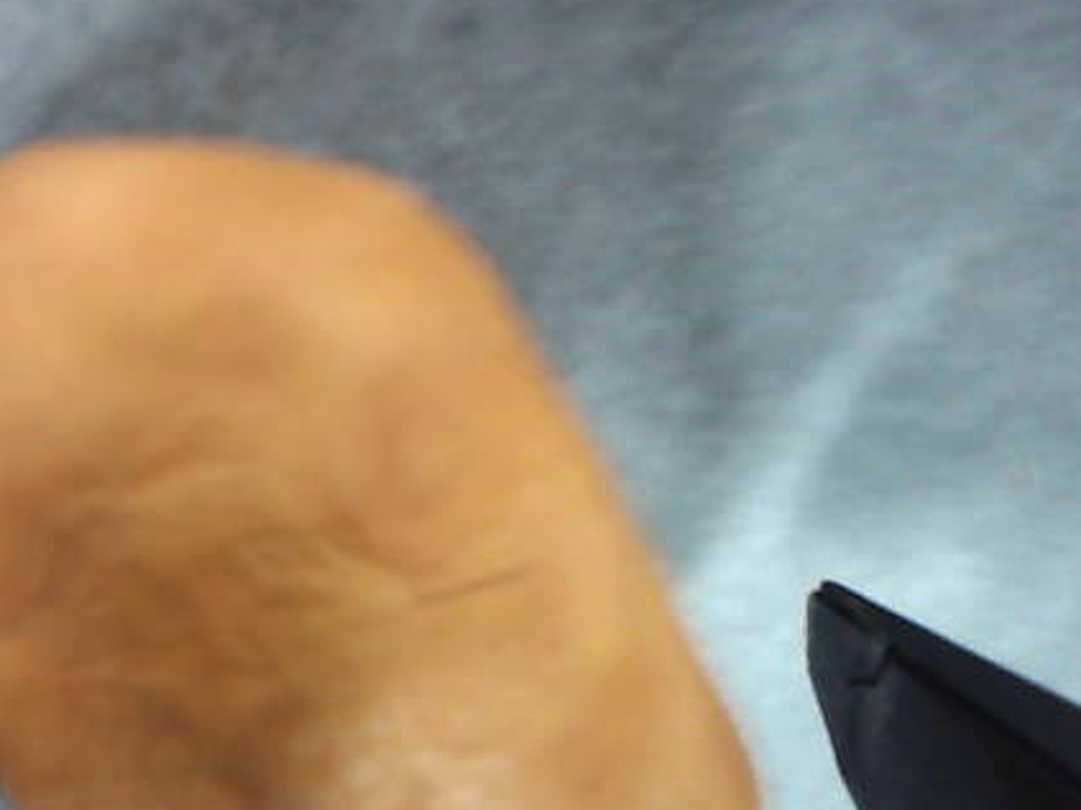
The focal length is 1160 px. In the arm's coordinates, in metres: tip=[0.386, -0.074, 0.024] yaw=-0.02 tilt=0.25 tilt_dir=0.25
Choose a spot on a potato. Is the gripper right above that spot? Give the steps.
Potato: at (272, 573)
Going straight down, the gripper lands at: (419, 627)
Offset right in the image: about -0.018 m
Offset up in the image: about 0.022 m
Image right, in the arm's axes = (cos(yaw), sin(yaw)) = (cos(-0.02), sin(-0.02)) = (1.000, -0.020)
Image up, in the arm's axes = (-sin(yaw), cos(yaw)) = (0.020, 1.000)
Move = offset right * image right + offset up * image up = -0.018 * (1.000, -0.020) + 0.022 * (0.020, 1.000) = (-0.018, 0.022) m
New position = tip + move = (0.386, -0.074) + (-0.018, 0.022) = (0.368, -0.052) m
Length of the move = sqrt((-0.018)^2 + 0.022^2) = 0.028 m
Lined up (within 0.02 m)? 0.028 >= 0.02, so no
